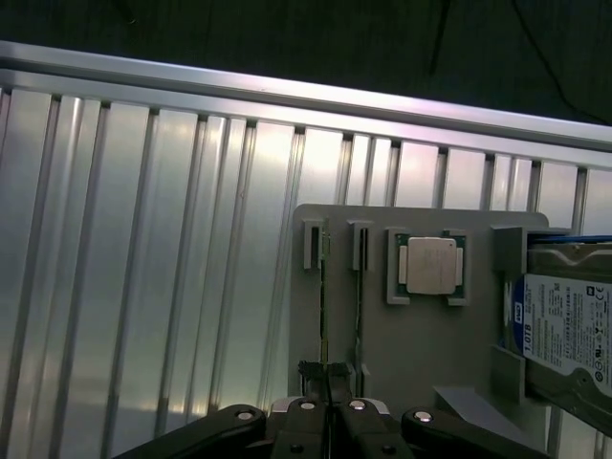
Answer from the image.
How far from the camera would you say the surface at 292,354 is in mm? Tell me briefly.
In this image, the depth of the surface at 292,354 is roughly 295 mm.

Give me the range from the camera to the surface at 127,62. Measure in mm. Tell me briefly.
The distance from the camera to the surface at 127,62 is 302 mm.

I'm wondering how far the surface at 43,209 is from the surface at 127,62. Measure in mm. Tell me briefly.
The Euclidean distance from the surface at 127,62 to the surface at 43,209 measures 136 mm.

